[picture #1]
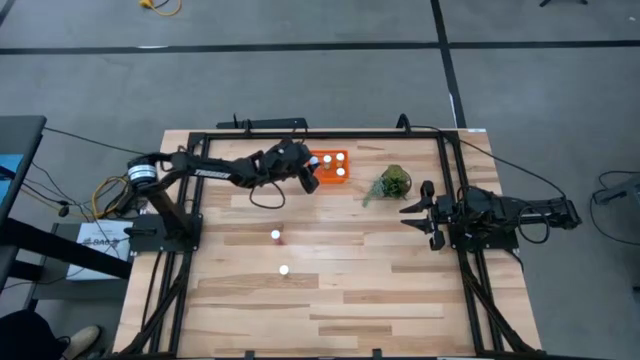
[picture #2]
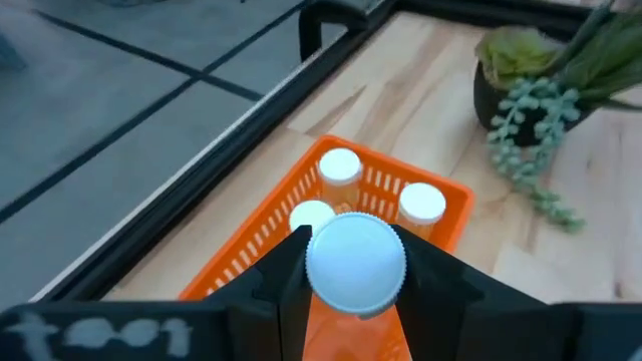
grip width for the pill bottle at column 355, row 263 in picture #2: 26 mm.
